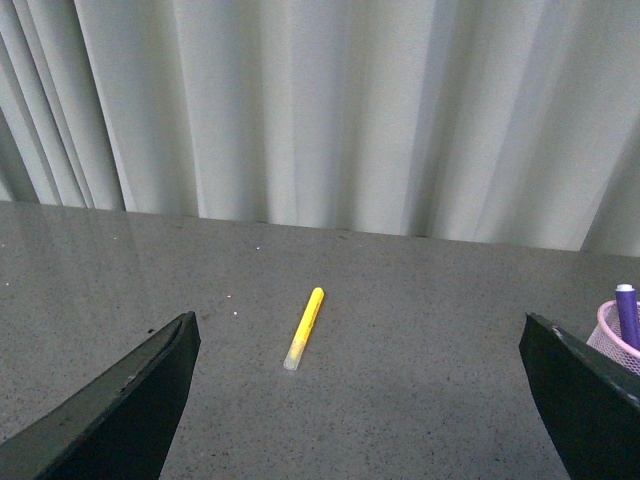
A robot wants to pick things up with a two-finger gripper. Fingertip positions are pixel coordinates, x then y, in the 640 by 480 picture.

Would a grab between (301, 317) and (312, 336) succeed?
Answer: No

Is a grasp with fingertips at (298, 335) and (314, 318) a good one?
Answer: No

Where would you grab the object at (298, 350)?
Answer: [[292, 323], [321, 329]]

